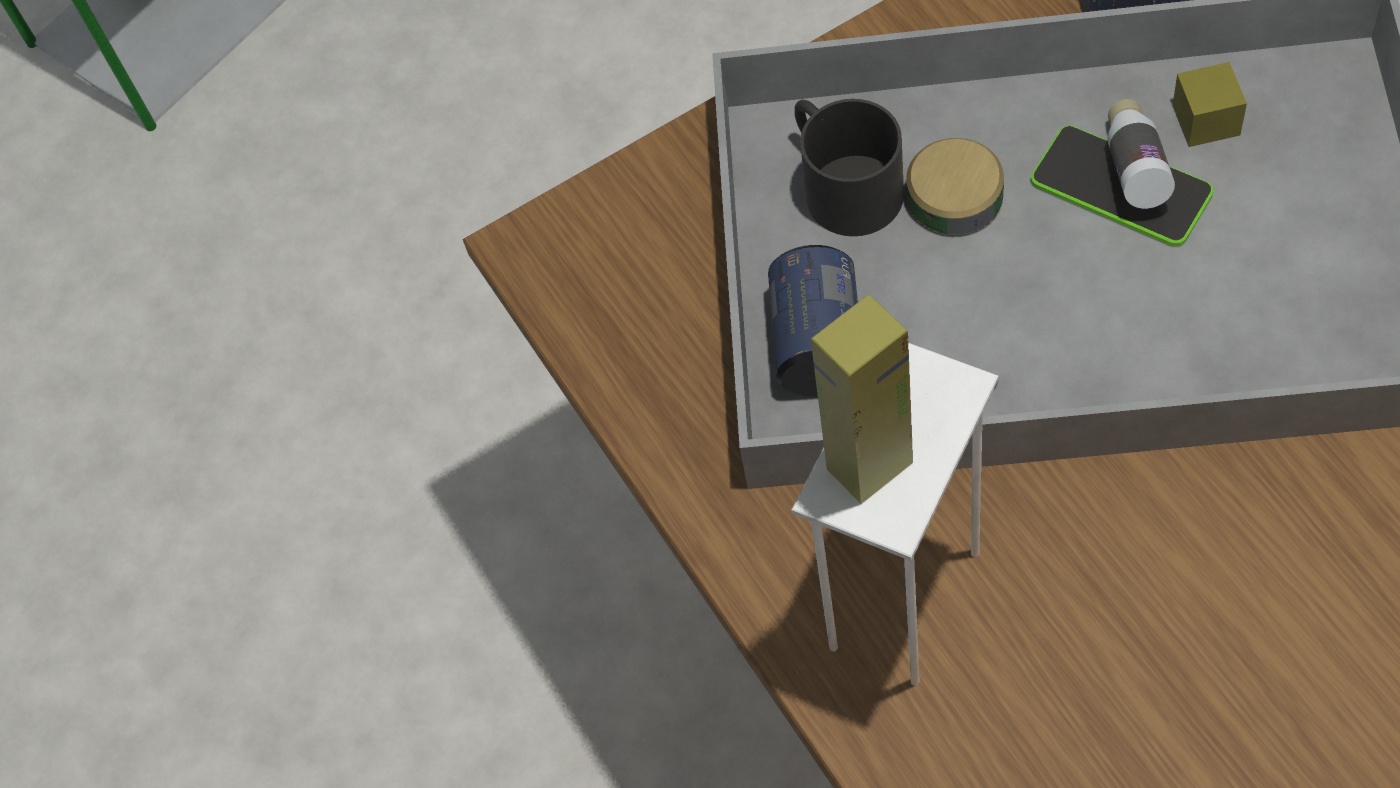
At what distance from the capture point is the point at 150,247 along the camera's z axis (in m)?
2.703

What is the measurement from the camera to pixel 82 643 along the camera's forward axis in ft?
7.992

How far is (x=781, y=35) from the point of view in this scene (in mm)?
2759

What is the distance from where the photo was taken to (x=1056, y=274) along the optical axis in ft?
5.849

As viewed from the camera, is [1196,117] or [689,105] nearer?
[1196,117]

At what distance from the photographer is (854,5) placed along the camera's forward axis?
2770mm

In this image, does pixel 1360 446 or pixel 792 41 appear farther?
pixel 792 41

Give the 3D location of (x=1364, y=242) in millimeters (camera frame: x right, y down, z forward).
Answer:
(569, -130, 1765)

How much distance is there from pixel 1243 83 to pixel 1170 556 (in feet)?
1.553

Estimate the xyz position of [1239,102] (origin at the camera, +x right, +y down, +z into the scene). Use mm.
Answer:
(469, -253, 1791)

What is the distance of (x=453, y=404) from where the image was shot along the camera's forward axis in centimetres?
253.8

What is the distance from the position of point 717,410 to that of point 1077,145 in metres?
0.405

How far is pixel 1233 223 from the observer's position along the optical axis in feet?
5.867

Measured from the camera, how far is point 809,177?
1782mm

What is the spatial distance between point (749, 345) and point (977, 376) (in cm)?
38.2

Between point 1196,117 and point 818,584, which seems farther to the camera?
point 1196,117

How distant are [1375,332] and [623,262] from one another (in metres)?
0.647
